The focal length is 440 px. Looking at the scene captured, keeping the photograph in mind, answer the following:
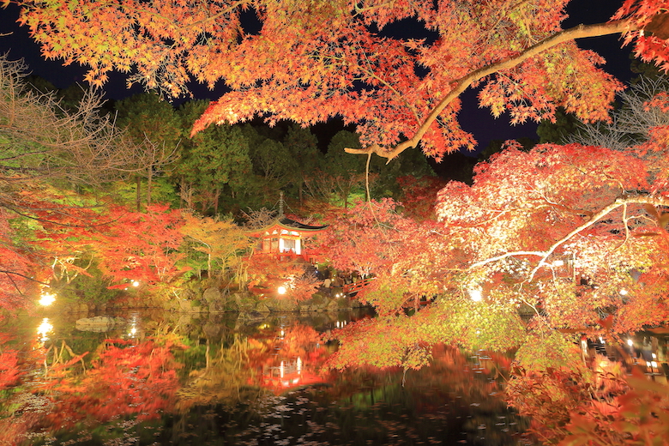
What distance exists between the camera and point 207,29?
5.99 meters

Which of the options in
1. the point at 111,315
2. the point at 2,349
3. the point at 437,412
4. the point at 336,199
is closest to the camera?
the point at 437,412

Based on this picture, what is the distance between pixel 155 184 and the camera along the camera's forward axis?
2950 cm

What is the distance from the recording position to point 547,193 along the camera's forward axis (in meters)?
8.45

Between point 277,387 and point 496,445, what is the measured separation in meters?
5.48

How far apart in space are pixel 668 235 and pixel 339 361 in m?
7.77

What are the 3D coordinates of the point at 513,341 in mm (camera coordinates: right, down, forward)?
(3546, 2355, 8797)

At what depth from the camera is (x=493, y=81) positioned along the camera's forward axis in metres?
6.47

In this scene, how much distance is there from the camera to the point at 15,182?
685 cm

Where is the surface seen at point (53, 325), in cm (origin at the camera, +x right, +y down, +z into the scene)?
(-1274, 465, 2012)

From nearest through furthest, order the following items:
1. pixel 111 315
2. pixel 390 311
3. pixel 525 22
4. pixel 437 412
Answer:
pixel 525 22
pixel 437 412
pixel 390 311
pixel 111 315

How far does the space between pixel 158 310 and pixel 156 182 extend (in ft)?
28.7

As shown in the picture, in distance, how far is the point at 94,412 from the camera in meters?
8.84

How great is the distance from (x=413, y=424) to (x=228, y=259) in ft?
64.1

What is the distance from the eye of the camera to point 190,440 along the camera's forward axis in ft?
25.0

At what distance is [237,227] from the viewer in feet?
88.0

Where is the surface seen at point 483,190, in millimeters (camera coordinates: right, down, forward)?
(2972, -642, 8859)

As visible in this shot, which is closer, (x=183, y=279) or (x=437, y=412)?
(x=437, y=412)

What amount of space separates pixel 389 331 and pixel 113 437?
549 cm

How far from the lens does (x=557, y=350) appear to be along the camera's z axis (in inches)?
287

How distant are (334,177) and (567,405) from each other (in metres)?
32.7

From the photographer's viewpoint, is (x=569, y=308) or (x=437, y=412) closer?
(x=569, y=308)

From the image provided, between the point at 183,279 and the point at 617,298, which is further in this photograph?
the point at 183,279
